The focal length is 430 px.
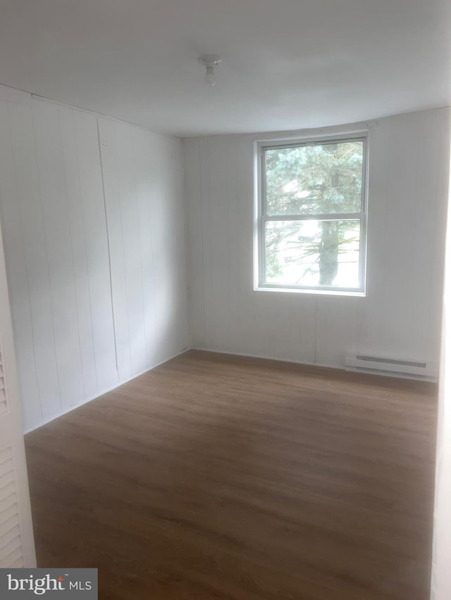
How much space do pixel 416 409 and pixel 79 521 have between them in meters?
2.54

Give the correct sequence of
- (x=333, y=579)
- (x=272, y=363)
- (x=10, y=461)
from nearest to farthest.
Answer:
(x=10, y=461) → (x=333, y=579) → (x=272, y=363)

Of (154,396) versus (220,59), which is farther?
(154,396)

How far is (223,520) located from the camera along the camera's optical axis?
7.11 ft

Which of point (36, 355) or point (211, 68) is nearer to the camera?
point (211, 68)

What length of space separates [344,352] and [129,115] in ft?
9.84

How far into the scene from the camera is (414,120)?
3.71m

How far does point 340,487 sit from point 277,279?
261 centimetres

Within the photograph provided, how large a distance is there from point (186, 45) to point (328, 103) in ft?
4.91

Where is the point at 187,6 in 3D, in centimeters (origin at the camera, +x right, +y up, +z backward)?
(-16, 126, -183)

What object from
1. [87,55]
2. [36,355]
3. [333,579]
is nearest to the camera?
[333,579]

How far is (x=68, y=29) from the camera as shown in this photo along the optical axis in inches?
80.0

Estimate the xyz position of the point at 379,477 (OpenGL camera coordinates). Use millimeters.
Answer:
(897, -1038, -2492)

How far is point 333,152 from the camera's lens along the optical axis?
421 cm

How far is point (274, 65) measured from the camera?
2523 millimetres

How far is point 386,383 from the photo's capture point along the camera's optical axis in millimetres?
3930

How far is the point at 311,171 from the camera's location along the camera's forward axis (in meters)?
4.32

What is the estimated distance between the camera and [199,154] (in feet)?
15.3

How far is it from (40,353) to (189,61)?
7.29 feet

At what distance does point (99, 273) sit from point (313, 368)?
2.31 m

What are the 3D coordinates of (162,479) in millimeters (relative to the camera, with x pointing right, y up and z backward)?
(-372, -1061, -2525)

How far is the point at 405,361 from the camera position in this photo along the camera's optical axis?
400 cm

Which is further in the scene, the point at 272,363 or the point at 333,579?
the point at 272,363
